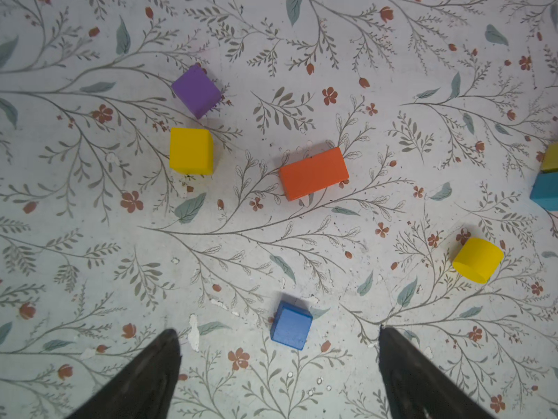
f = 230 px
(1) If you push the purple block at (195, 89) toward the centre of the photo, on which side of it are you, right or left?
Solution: left
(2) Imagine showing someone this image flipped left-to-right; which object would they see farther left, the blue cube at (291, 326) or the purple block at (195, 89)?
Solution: the blue cube
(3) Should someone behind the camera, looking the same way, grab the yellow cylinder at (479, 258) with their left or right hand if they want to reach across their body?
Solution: left
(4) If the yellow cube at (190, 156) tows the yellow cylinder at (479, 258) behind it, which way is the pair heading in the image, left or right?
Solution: left
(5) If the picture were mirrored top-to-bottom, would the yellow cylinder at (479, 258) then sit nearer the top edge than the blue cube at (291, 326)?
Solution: no
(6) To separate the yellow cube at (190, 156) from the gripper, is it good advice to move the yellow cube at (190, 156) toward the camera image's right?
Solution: no
